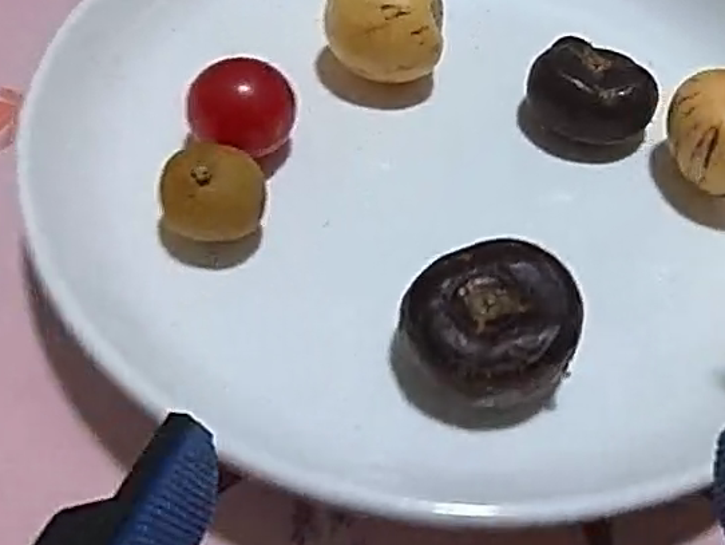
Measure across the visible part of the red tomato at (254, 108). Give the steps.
True size ≈ 3.1 cm
Endpoints: (191, 87), (294, 121)
Size in pixels = √((294 − 191)² + (121 − 87)²) = 108 px
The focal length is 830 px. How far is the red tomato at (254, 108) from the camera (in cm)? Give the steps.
Depth = focal length × true size ÷ size in pixels = 830 × 3.1 ÷ 108 = 23.8 cm
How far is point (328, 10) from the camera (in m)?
0.25
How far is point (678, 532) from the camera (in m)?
0.18
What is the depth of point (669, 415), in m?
0.20
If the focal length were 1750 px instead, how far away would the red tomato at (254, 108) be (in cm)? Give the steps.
Depth = focal length × true size ÷ size in pixels = 1750 × 3.1 ÷ 108 = 50.2 cm
